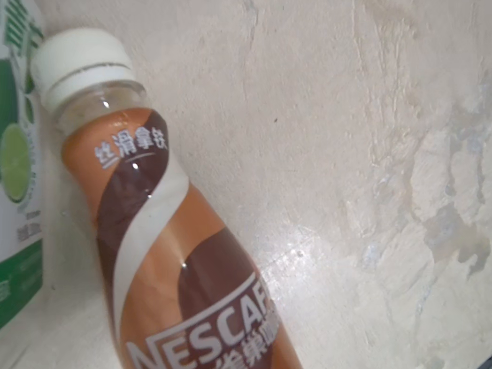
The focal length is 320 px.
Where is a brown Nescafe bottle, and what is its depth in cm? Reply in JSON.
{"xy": [209, 360], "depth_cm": 8.9}
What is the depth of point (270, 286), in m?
0.154
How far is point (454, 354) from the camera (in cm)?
18.6
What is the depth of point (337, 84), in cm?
14.6
